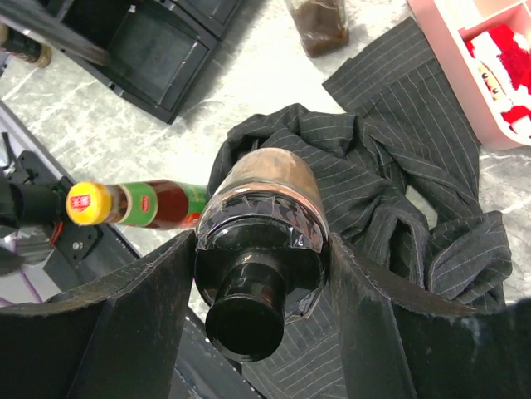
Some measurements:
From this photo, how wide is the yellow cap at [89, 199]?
Roughly 3 cm.
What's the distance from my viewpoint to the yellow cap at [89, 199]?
Roughly 24 cm.
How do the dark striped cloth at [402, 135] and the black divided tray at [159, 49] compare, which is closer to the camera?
The dark striped cloth.
